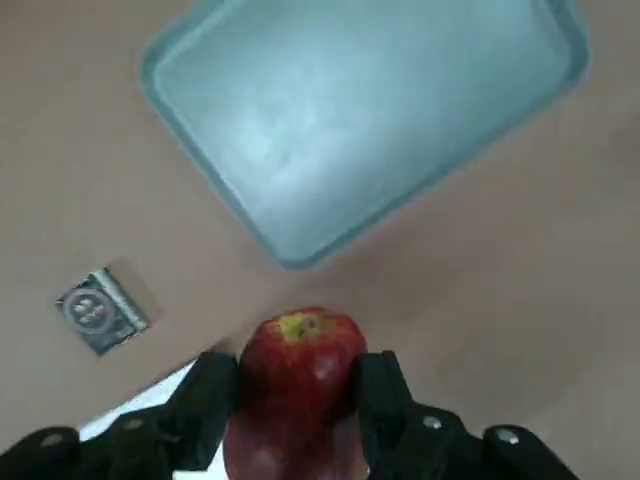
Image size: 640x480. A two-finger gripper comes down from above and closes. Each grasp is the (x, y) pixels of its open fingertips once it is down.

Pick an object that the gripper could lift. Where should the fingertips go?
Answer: [[71, 278], [123, 350]]

